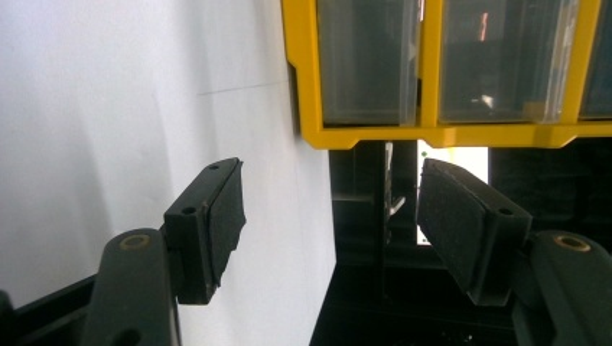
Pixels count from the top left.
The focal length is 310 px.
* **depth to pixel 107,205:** 10.1 cm
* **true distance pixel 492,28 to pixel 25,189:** 27.6 cm
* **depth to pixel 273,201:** 23.9 cm
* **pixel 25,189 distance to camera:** 7.8 cm
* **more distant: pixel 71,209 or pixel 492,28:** Pixel 492,28
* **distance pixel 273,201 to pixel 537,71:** 21.6 cm
